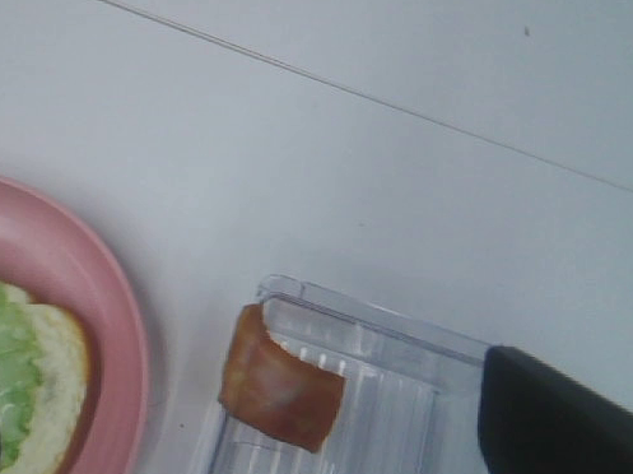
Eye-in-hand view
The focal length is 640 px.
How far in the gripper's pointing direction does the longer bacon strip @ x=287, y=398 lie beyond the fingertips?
About 17.3 cm.
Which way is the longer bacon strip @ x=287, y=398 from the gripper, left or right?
Right, judging by the image.
